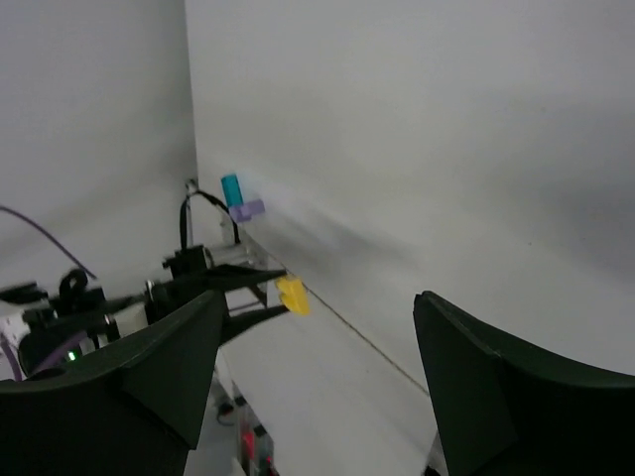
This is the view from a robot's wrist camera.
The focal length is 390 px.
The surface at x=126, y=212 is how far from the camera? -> It's 38.7 in away.
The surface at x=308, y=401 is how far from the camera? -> It's 29.4 in away.
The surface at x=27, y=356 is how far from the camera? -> It's 13.0 in away.
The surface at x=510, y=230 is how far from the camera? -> It's 13.5 in away.
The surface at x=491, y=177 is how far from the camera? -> It's 13.6 in away.
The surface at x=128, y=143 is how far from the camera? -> It's 36.0 in away.
